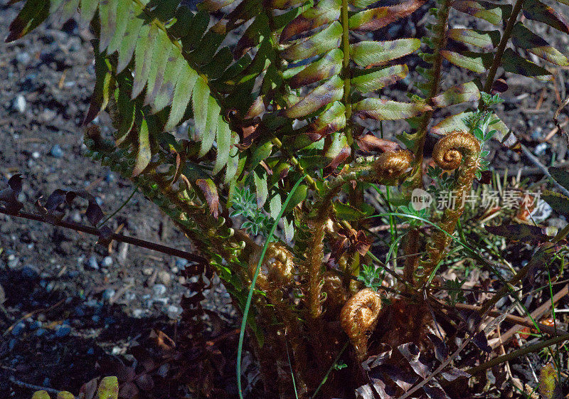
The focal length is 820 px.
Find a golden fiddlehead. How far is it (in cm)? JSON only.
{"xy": [467, 168], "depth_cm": 56.1}
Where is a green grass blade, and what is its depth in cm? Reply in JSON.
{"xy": [252, 287], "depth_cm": 51.9}
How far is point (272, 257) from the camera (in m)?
0.57
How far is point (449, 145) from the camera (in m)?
0.54
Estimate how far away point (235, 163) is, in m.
0.58
